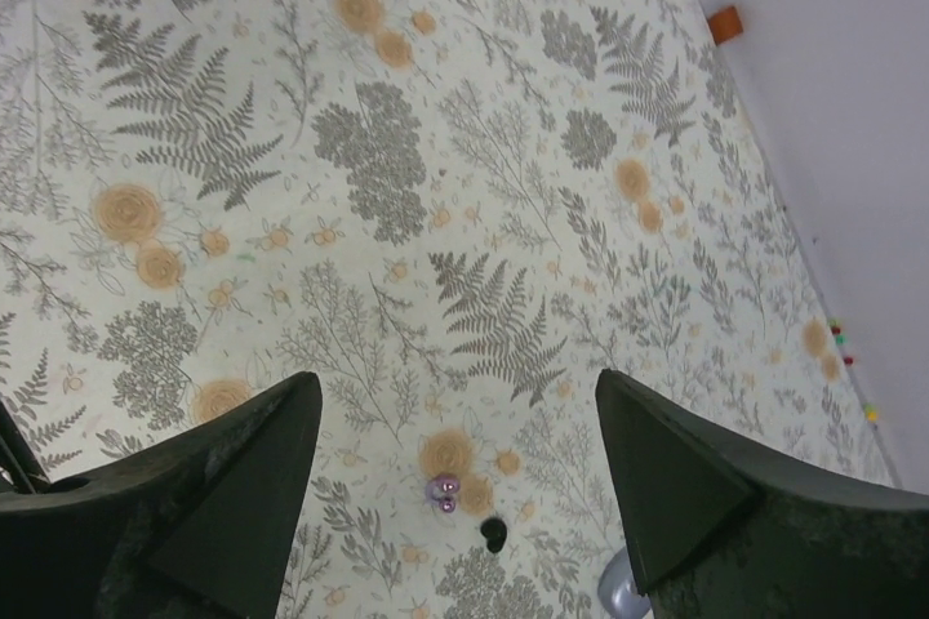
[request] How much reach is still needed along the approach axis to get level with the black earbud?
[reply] 7.3 cm
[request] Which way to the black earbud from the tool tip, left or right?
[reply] right
